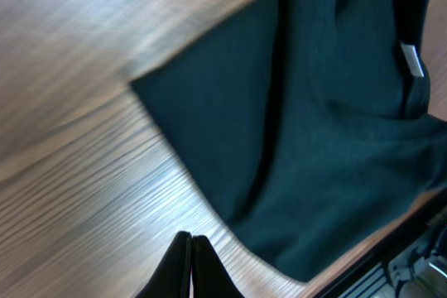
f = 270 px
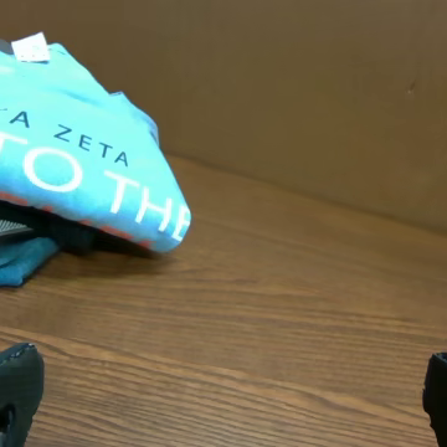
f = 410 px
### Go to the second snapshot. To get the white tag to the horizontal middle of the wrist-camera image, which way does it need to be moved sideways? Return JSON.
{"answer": "right"}

